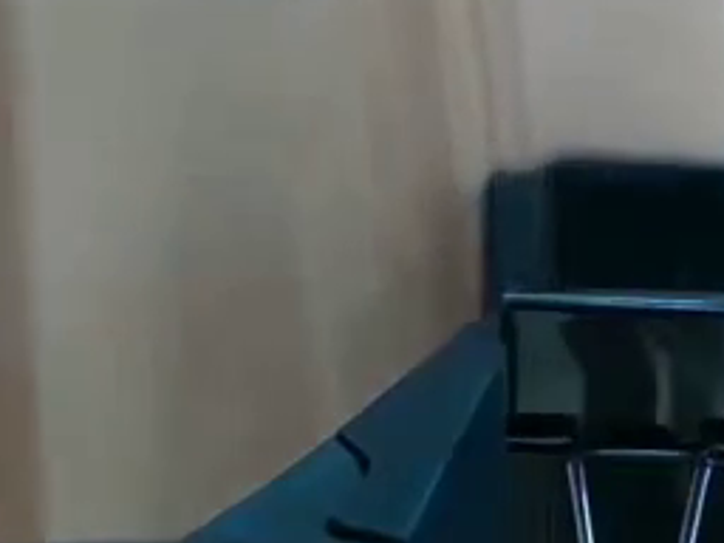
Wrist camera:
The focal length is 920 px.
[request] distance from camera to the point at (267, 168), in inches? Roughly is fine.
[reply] Close to 7 in.
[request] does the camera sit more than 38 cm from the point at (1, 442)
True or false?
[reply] False
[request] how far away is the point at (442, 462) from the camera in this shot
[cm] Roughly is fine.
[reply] Looks like 7 cm.
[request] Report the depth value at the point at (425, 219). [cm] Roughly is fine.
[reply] Approximately 17 cm.
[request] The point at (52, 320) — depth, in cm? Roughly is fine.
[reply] Close to 16 cm.
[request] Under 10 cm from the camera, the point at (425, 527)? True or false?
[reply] True
